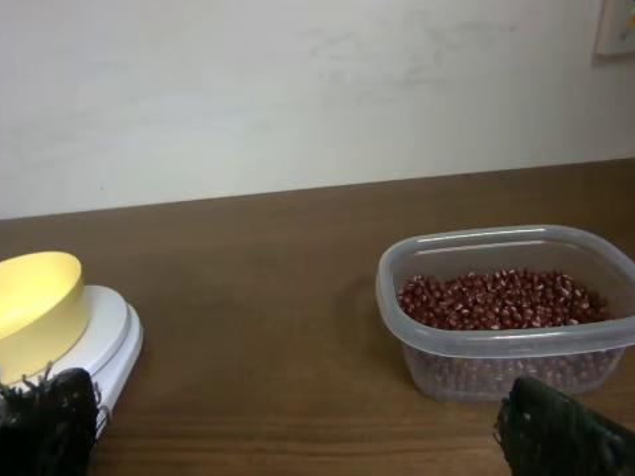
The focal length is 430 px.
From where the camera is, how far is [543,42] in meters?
0.53

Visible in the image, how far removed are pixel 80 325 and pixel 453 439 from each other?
276 millimetres

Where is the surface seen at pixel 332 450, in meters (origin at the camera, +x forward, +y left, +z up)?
(0.267, -0.009, -0.132)

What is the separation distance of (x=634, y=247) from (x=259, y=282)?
36.2 cm

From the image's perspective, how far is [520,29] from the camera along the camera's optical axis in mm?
519

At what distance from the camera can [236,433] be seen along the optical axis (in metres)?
0.28

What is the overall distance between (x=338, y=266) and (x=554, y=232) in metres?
0.20

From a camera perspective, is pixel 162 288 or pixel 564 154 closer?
pixel 162 288

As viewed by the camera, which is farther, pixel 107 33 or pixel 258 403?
pixel 107 33

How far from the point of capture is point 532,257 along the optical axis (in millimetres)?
329

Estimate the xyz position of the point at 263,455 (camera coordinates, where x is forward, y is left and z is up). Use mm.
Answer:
(268, 34, -137)

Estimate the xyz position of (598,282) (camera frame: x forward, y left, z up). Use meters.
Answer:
(0.297, -0.192, -0.030)

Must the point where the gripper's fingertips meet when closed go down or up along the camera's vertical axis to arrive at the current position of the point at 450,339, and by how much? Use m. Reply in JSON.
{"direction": "down", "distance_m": 0.021}

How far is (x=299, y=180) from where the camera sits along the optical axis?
623 millimetres

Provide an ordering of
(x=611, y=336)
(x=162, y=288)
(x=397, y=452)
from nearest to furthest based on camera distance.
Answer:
1. (x=611, y=336)
2. (x=397, y=452)
3. (x=162, y=288)

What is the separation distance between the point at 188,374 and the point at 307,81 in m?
0.39

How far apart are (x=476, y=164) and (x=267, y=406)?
457mm

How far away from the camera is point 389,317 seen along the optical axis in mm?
264

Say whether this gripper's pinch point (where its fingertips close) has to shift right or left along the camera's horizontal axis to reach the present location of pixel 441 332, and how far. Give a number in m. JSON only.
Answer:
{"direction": "right", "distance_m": 0.072}

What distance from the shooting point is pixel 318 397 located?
11.93 inches

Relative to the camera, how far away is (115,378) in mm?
310

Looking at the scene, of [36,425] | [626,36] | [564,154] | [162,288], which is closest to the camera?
[36,425]

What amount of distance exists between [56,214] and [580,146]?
2.528 ft

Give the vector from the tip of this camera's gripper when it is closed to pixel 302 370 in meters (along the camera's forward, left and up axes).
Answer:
(0.231, 0.009, -0.066)

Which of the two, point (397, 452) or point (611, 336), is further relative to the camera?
point (397, 452)

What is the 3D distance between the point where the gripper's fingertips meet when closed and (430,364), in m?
0.19

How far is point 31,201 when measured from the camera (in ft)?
2.12
